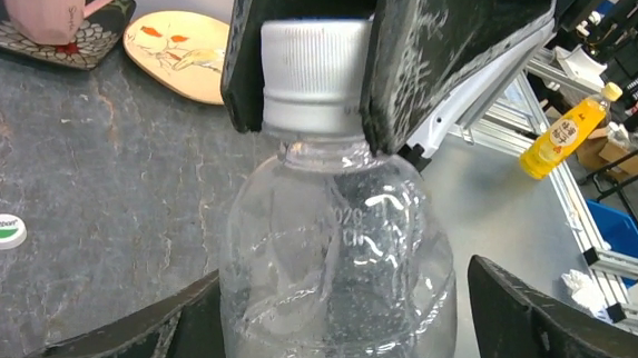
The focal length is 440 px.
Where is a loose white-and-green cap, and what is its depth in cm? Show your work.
Position in the image: (9, 230)
Edges: (13, 215), (13, 247)
Apparent size = 247 - 215 = 32 px
True size ≈ 3.0 cm
Depth = focal length × true size / apparent size = 440 × 3.0 / 32 = 41.2 cm
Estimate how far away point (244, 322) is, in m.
0.104
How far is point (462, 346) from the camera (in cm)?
55.3
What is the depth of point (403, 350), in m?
0.101
